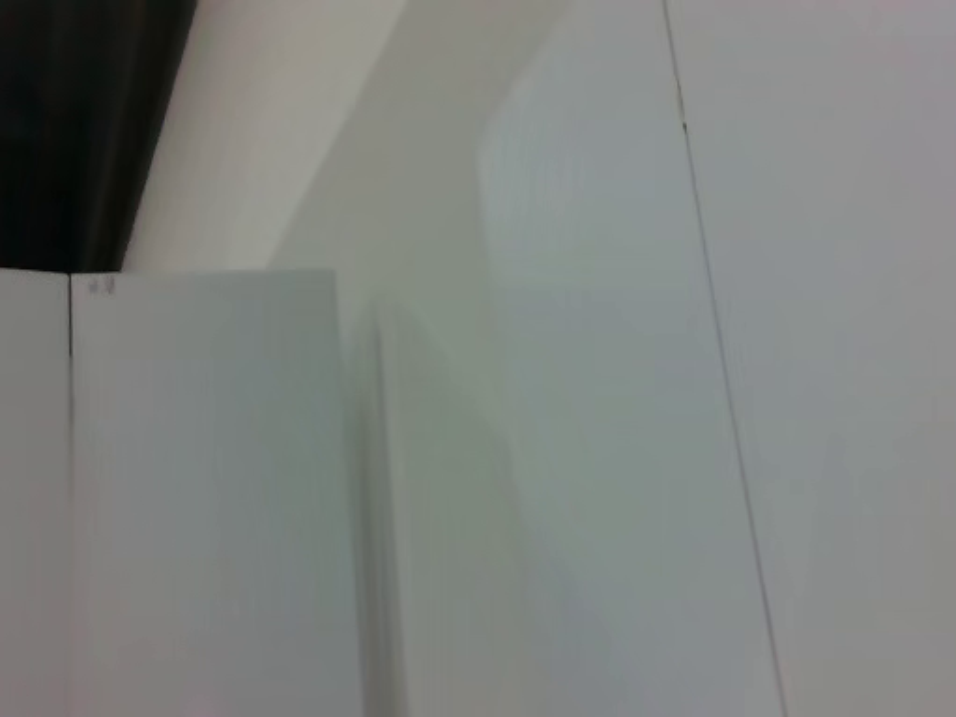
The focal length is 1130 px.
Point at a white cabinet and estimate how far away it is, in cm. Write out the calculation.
Location: (195, 562)
Edge pixels: (80, 593), (354, 584)
Span in the image = √((354 - 80)² + (593 - 584)²) = 274 px
Real span ≈ 32.9 cm
Distance from the camera = focal length · real span / span in the image = 1130 · 32.9 / 274 = 135.7 cm
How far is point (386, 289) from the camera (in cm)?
145.9
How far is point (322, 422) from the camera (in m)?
1.49
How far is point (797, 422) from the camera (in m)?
0.77
